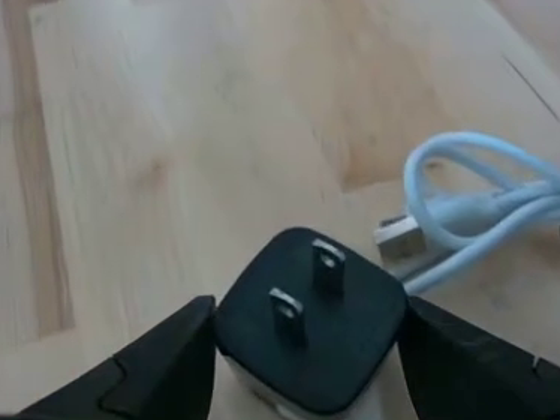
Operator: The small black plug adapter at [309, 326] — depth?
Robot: Somewhere near 9.2 centimetres.
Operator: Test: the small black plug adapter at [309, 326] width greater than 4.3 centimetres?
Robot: No.
